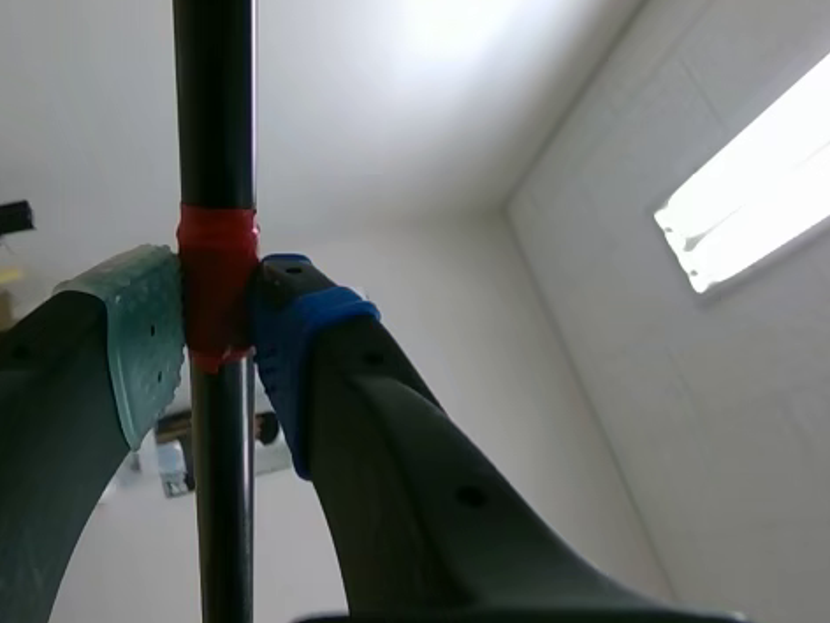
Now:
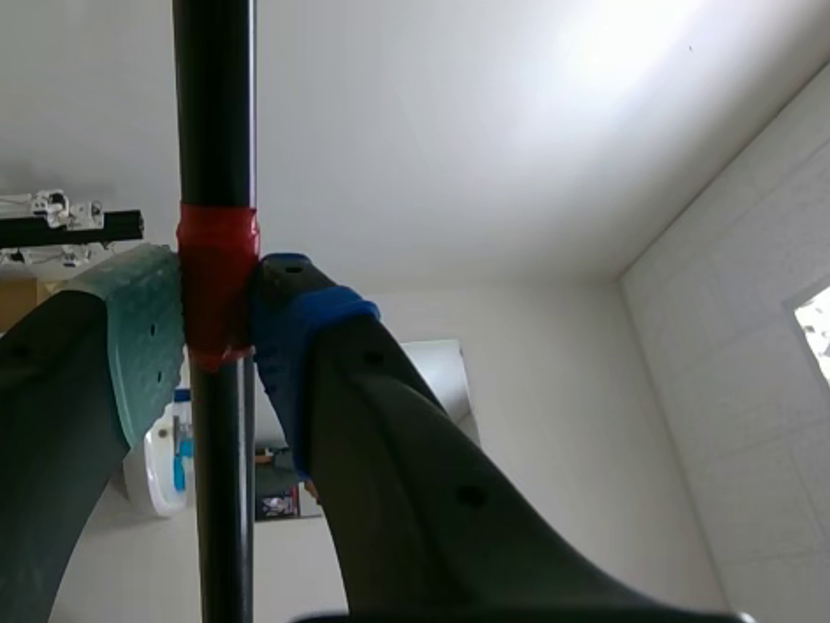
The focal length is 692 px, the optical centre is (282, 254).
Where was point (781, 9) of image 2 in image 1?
out of view
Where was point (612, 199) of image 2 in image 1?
[488, 133]
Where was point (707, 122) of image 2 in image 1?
[563, 49]
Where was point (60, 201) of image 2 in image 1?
out of view
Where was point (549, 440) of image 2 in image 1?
[458, 368]
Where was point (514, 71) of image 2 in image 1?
[379, 18]
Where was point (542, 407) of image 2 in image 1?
[448, 338]
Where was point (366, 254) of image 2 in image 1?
[263, 214]
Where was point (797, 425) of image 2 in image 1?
[668, 317]
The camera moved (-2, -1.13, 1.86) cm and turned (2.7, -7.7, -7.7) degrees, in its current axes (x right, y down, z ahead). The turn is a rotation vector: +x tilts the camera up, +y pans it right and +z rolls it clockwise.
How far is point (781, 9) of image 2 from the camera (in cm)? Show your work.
Same point in image 1: out of view, so can't triangulate
Depth ≈ 155.5 cm
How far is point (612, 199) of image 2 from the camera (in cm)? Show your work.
Same point in image 1: (488, 133)
Lens distortion: small
With the camera's turn undone = (488, 133) rotated by (-2.7, 7.7, 7.7) degrees = (605, 197)
Disparity in x = 605 − 612 = -7 px, too small to triangulate
Depth ≈ 224.3 cm
